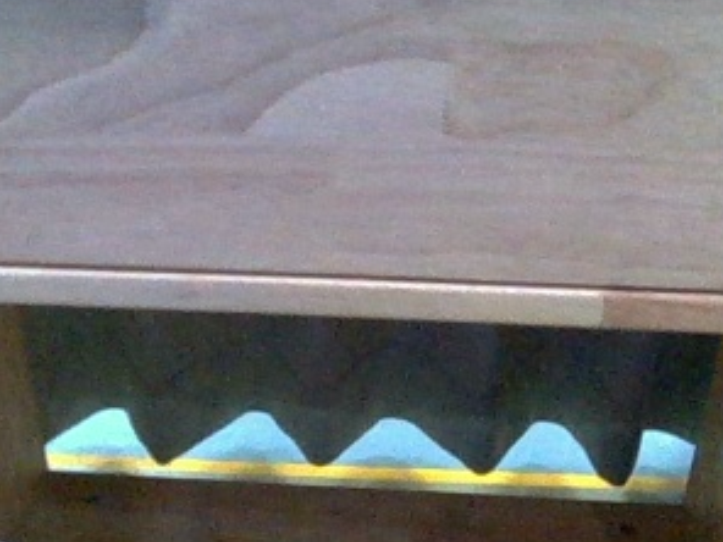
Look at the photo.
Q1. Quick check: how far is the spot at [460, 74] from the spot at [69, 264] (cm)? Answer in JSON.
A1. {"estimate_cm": 18.4}

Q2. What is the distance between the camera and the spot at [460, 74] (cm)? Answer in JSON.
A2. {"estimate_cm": 36.5}

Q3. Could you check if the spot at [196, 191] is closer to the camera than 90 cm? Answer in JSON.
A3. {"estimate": true}

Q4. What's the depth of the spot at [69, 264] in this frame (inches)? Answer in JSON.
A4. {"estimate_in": 16.5}

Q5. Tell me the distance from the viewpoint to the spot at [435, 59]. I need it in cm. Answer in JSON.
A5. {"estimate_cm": 36.4}

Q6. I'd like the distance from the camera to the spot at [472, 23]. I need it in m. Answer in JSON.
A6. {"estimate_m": 0.357}

